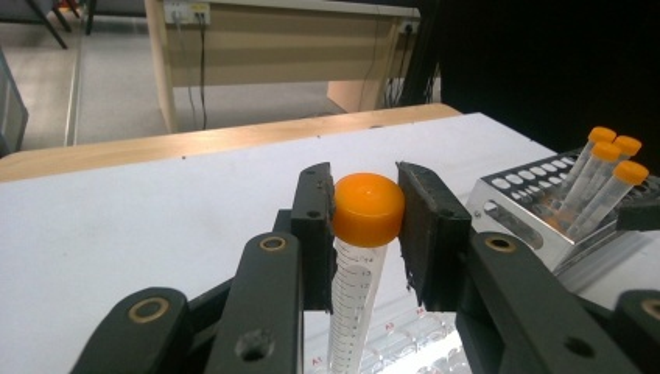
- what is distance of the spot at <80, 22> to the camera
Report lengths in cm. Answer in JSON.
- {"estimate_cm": 326.1}
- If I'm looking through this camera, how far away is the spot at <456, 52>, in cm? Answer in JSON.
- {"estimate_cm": 150.2}
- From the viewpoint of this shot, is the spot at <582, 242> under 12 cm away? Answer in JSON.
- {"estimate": false}
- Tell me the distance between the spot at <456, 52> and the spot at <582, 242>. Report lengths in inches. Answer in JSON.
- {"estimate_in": 56.1}
